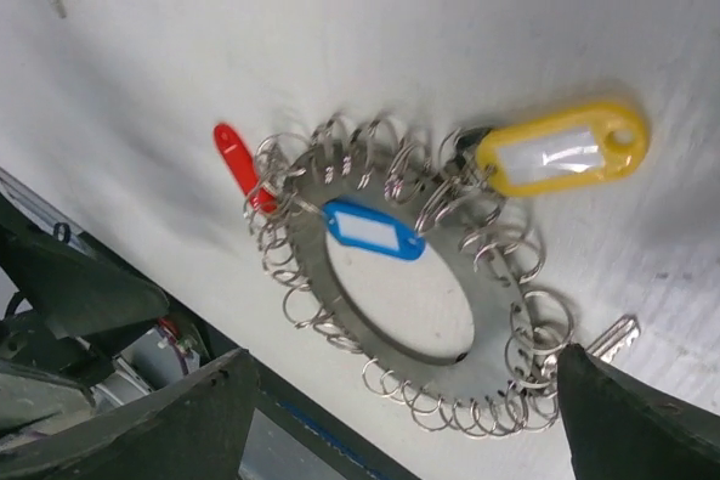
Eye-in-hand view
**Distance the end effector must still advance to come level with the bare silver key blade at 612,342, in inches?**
0.7

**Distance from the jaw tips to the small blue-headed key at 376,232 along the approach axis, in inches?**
2.8

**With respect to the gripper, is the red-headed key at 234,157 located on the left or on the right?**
left

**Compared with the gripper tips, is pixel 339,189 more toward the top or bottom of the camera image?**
top

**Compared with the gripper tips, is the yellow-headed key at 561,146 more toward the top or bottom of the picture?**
top

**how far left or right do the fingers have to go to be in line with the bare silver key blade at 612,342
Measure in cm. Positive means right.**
7.2

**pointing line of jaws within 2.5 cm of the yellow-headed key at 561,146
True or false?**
false

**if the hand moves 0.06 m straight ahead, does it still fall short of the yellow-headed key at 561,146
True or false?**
false

